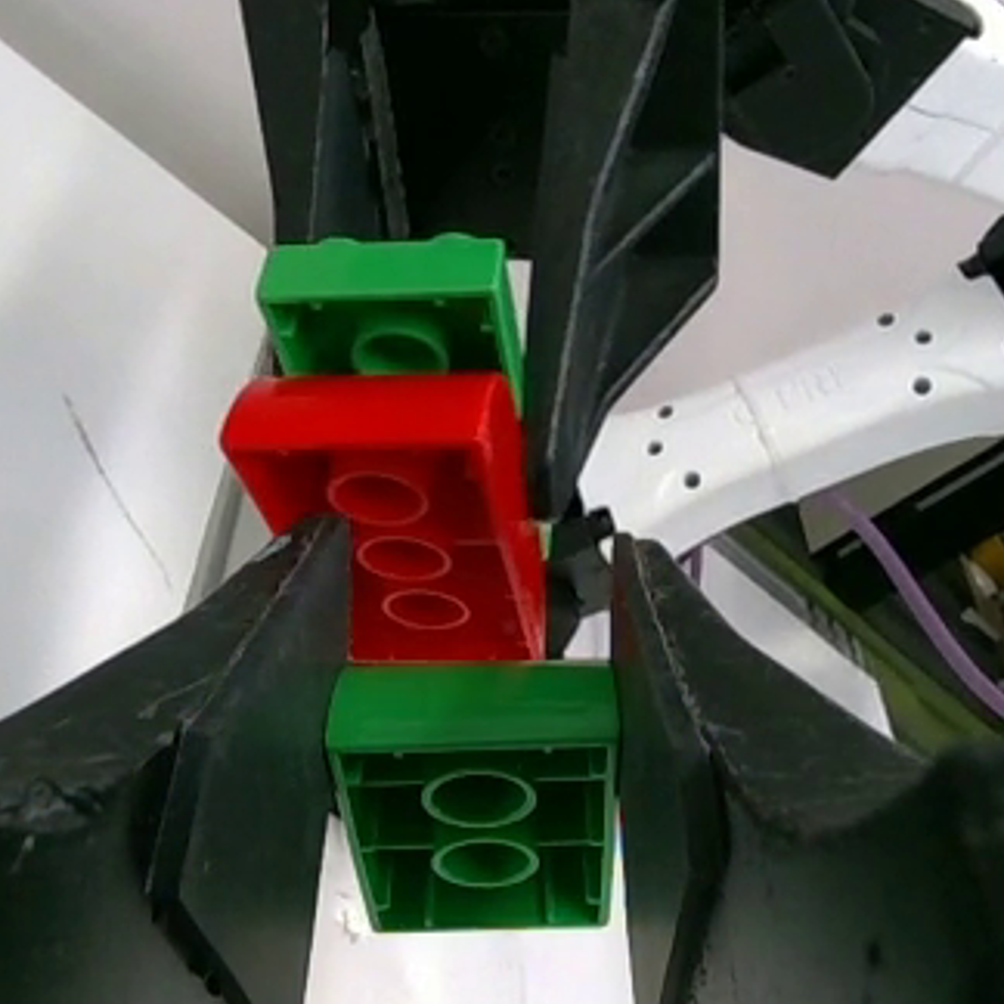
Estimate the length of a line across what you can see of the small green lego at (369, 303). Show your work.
True size ~ 3.3 cm
Edge pixels: (258, 288), (516, 323)
Size in the image = sqrt((516 - 258)**2 + (323 - 288)**2) = 260 px
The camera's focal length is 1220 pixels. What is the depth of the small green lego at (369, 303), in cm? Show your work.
Distance from the camera = focal length * true size / size in the image = 1220 * 3.3 / 260 = 15.5 cm
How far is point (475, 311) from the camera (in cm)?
15.3
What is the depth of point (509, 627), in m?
0.181
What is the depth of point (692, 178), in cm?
21.3
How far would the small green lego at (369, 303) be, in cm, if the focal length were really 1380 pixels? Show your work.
Distance from the camera = focal length * true size / size in the image = 1380 * 3.3 / 260 = 17.5 cm
